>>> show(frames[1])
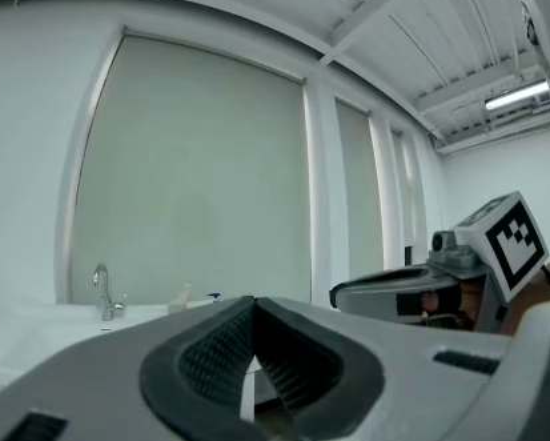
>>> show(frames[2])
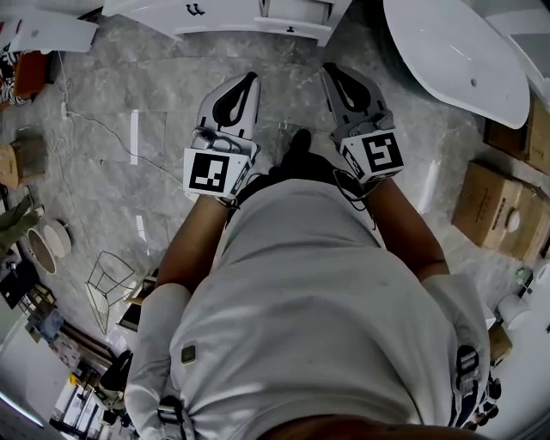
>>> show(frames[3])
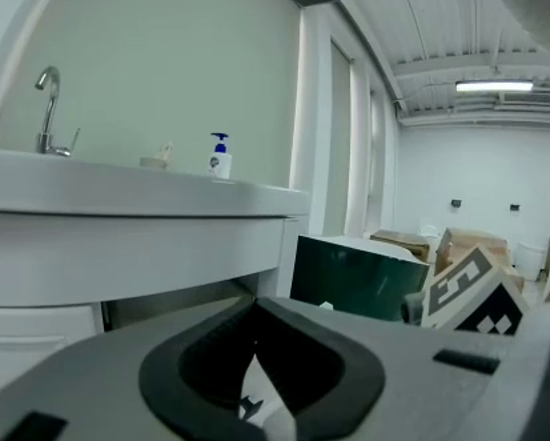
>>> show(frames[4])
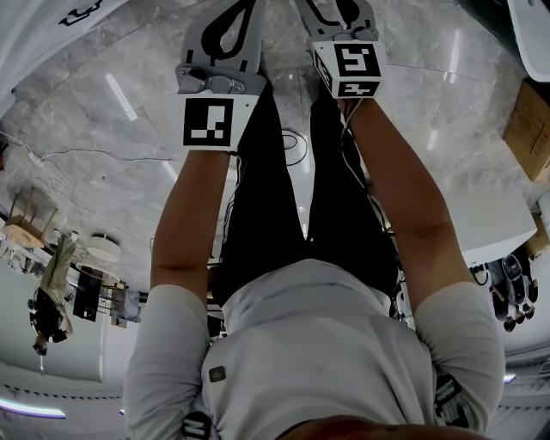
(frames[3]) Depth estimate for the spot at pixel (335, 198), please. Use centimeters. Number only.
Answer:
201.4
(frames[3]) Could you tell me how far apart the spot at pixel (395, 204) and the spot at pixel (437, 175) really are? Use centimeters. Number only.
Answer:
112.6
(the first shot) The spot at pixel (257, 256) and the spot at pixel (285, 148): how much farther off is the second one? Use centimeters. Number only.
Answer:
20.7
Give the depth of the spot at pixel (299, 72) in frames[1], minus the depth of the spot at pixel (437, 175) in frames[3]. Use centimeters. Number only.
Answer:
-176.5
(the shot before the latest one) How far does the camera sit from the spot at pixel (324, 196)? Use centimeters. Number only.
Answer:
151.6
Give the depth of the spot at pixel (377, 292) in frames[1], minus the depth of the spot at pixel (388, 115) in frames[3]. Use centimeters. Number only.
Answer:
-273.9
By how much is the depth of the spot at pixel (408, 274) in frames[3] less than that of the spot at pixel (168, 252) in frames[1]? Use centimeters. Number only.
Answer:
54.6
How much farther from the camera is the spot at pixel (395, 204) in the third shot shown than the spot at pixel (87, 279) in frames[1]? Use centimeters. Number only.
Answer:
277.0
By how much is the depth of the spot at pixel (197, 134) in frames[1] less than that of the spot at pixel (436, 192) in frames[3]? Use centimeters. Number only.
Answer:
223.6
